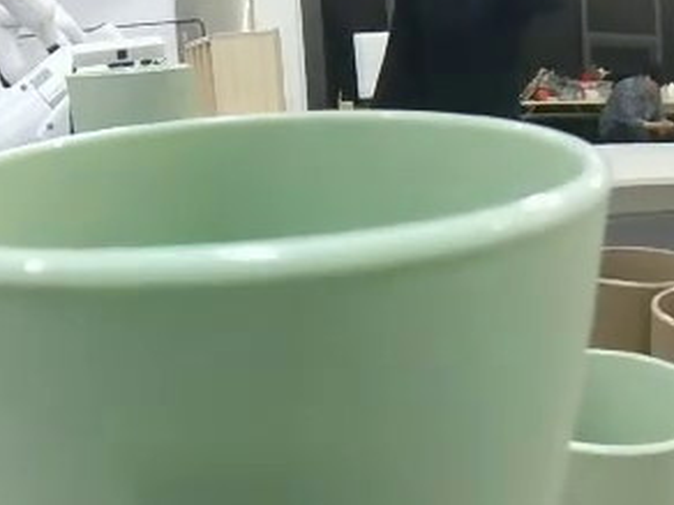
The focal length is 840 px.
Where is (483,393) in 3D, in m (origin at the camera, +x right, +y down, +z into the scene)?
(0.012, 0.011, 0.064)

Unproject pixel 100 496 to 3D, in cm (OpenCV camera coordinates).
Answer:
(-1.8, 1.9, 6.0)

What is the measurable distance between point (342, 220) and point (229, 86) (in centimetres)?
225.7

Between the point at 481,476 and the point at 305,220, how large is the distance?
0.06 metres

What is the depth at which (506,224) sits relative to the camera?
0.06m

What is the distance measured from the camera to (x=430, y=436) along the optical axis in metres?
0.06

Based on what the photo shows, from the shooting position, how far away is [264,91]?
2.32 metres

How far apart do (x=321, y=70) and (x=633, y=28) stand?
2679 mm

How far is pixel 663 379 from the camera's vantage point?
30.4 centimetres

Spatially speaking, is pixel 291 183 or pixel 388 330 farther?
pixel 291 183

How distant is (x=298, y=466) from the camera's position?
60 millimetres

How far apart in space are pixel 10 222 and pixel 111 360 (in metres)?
0.05

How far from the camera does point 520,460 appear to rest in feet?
0.23

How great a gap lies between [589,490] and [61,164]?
0.664 ft

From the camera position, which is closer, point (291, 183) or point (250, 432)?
point (250, 432)

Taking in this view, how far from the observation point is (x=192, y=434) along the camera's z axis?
0.06 meters

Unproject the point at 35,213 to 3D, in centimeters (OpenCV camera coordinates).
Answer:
(-3.9, -0.6, 10.4)

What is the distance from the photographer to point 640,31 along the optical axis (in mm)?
6524

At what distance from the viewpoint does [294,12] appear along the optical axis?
5997 millimetres
